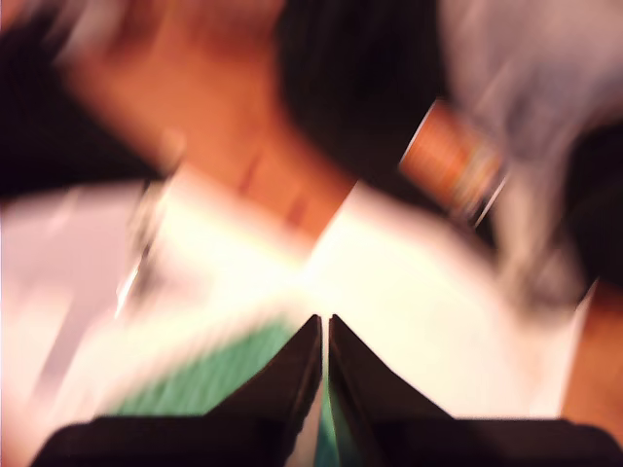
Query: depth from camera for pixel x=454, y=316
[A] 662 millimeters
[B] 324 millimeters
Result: B
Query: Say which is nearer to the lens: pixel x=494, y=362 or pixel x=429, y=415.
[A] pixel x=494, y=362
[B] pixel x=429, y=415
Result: B
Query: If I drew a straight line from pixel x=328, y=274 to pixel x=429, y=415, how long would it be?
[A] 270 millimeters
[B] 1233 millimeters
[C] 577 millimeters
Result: A
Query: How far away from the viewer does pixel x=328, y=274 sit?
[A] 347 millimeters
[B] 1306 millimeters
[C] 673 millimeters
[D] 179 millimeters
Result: A
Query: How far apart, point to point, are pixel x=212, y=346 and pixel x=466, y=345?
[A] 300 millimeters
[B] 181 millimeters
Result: B
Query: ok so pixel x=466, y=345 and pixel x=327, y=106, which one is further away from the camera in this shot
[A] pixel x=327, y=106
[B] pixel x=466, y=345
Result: A
